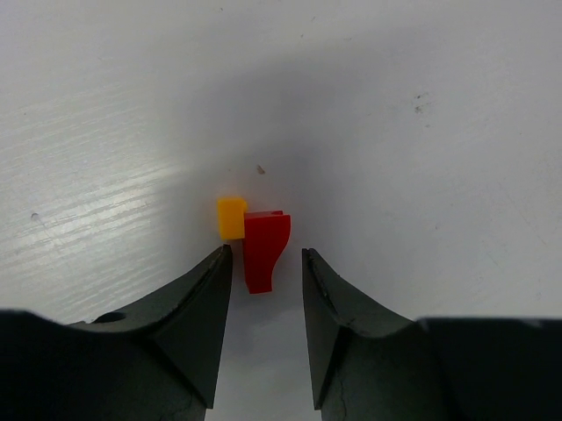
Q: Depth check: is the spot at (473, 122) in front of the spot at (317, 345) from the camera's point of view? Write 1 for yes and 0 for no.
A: 0
